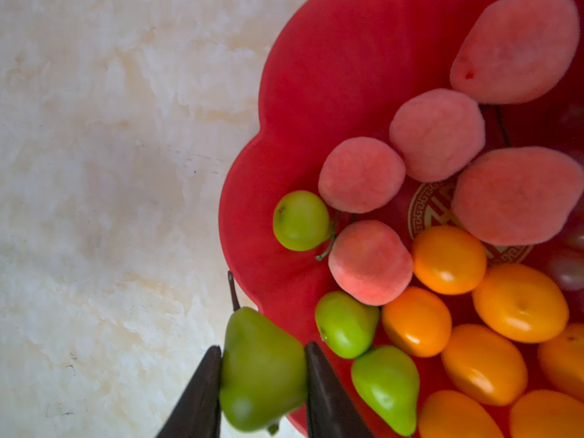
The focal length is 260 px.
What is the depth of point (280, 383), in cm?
7.9
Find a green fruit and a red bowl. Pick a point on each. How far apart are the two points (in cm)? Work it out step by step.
Green fruit: at (347, 319), depth ≈ 13.3 cm
Red bowl: at (365, 48), depth ≈ 13.4 cm
Offset in the image plane ≈ 13.0 cm
Depth offset = 13.4 - 13.3 = 0.1 cm
Distance = sqrt(offset in the image plane^2 + depth offset^2) = sqrt(13.0^2 + 0.1^2) = 13.0 cm
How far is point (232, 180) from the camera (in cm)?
14.2
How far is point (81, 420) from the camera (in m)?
0.265
